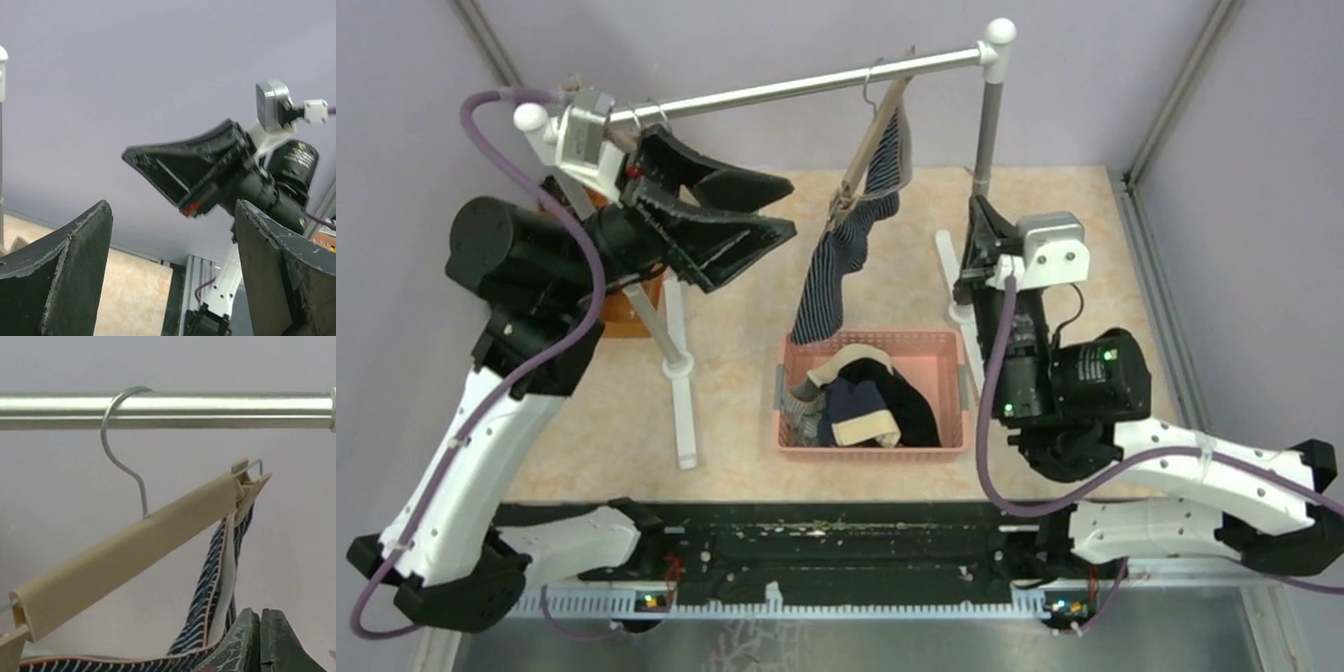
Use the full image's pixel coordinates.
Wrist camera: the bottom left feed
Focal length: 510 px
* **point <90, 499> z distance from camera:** 81.2 cm.
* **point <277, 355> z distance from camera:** 64.8 cm.
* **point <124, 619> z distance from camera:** 88.3 cm.
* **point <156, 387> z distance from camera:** 71.5 cm.
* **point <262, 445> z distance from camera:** 69.6 cm.
